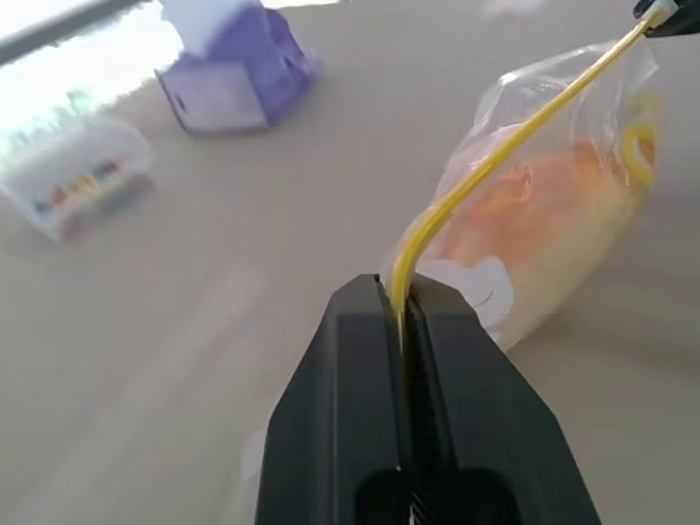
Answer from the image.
How far is pixel 476,320 from me, looking through this camera? Answer in centimeters. Tell me briefly. -> Maybe 7.8 centimetres.
How far is pixel 432,306 from me, looking through this camera? Answer in centimeters. Tell me briefly. -> Maybe 8.1 centimetres.
How far is pixel 445,413 from me, looking through this camera? Answer in centimeters. Tell me briefly. -> Maybe 6.5 centimetres.
How far is pixel 409,305 from me, looking through this camera? Answer in centimeters. Tell me briefly. -> Maybe 8.3 centimetres.
